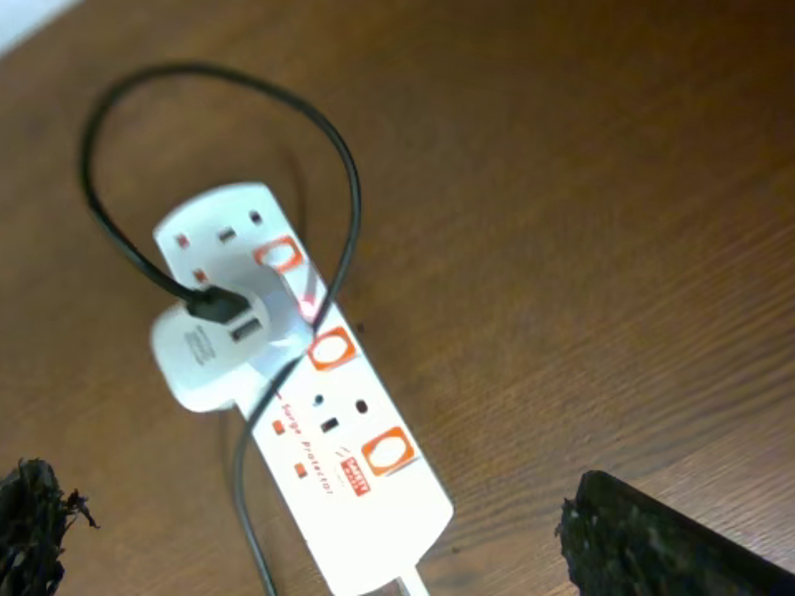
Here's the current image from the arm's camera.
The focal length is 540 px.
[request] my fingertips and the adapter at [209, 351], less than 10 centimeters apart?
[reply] no
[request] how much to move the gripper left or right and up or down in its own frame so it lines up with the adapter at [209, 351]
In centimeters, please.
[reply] Move 4.8 centimeters to the left and 4.7 centimeters down.
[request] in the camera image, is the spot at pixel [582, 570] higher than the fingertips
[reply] No.
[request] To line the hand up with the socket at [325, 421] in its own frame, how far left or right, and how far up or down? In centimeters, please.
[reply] To line the gripper up with the socket at [325, 421] in its own frame, it should move 0.2 centimeters to the right and 8.6 centimeters down.
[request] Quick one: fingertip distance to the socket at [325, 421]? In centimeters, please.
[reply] Estimated at 15.7 centimeters.
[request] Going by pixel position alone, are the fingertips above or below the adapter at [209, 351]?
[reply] In the camera image, the fingertips are below the adapter at [209, 351].
